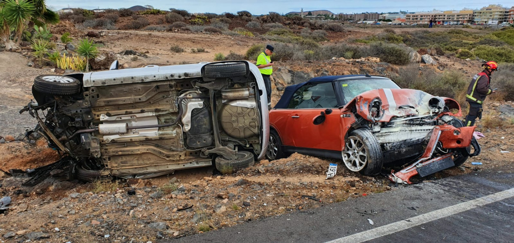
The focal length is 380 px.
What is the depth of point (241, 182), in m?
5.34
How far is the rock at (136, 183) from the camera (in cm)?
600.0
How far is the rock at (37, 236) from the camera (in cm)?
394.7
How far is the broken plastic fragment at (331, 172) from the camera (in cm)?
568.4
